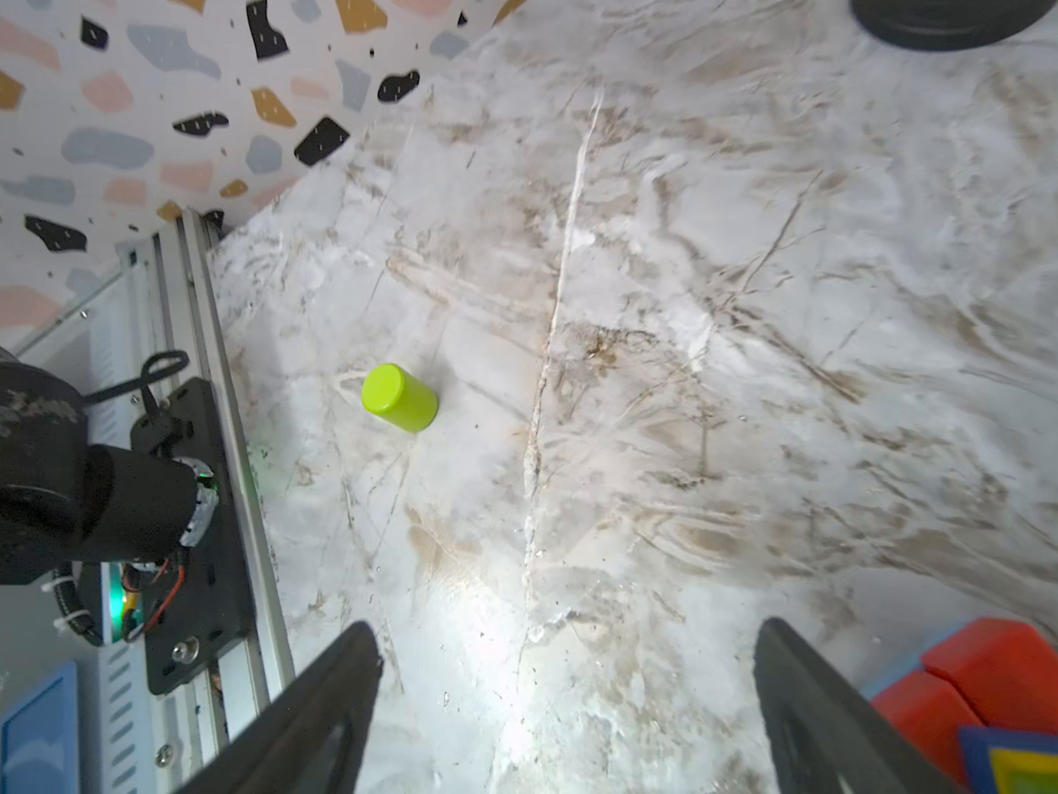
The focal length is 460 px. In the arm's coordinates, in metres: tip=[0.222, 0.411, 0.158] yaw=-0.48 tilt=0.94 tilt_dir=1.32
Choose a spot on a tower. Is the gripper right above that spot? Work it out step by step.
Tower: at (982, 677)
Where the gripper would land: (649, 624)
Offset right in the picture ≈ 0.111 m
Offset up in the picture ≈ -0.014 m
Picture right, in the arm's axes = (cos(yaw), sin(yaw)) = (cos(-0.48), sin(-0.48)) = (0.887, -0.462)
Picture up, in the arm's axes = (-sin(yaw), cos(yaw)) = (0.462, 0.887)
Move = offset right * picture right + offset up * picture up = 0.111 * (0.887, -0.462) + (-0.014) * (0.462, 0.887) = (0.092, -0.064) m
Goal = tip + move = (0.222, 0.411) + (0.092, -0.064) = (0.314, 0.347) m
Distance to move = sqrt(0.092^2 + (-0.064)^2) = 0.112 m
Lined up (within 0.02 m)? 0.112 >= 0.02, so no
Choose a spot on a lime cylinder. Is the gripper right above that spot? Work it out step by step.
Lime cylinder: at (398, 398)
Where the gripper would land: (649, 624)
Offset right in the picture ≈ -0.130 m
Offset up in the picture ≈ 0.111 m
Picture right, in the arm's axes = (cos(yaw), sin(yaw)) = (cos(-0.48), sin(-0.48)) = (0.887, -0.462)
Picture up, in the arm's axes = (-sin(yaw), cos(yaw)) = (0.462, 0.887)
Move = offset right * picture right + offset up * picture up = -0.130 * (0.887, -0.462) + 0.111 * (0.462, 0.887) = (-0.064, 0.159) m
Goal = tip + move = (0.222, 0.411) + (-0.064, 0.159) = (0.158, 0.570) m
Distance to move = sqrt((-0.064)^2 + 0.159^2) = 0.171 m
Lined up (within 0.02 m)? 0.171 >= 0.02, so no
